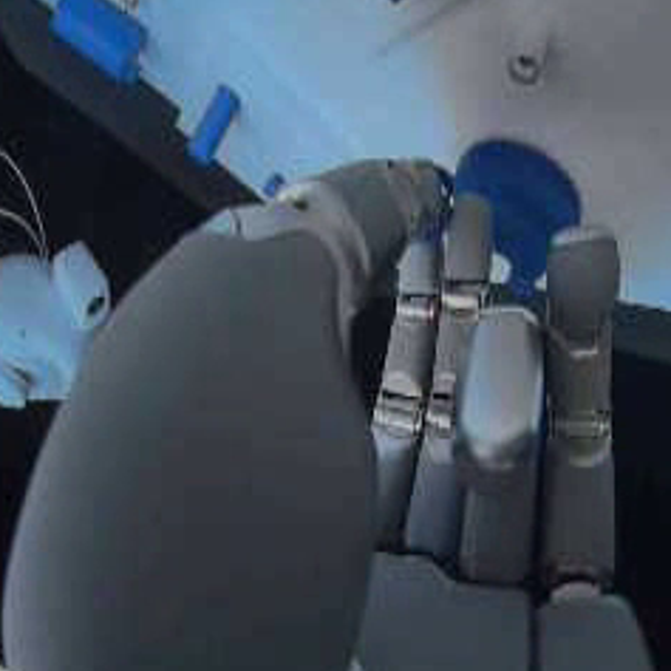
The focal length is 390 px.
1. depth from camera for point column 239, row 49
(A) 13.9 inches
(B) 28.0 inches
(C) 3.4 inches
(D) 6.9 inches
(D) 6.9 inches
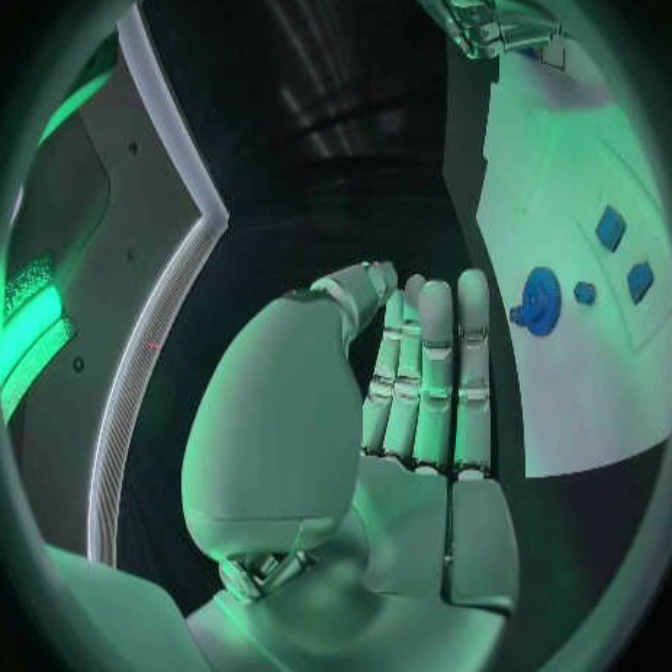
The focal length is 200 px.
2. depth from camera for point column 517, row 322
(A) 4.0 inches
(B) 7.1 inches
(B) 7.1 inches
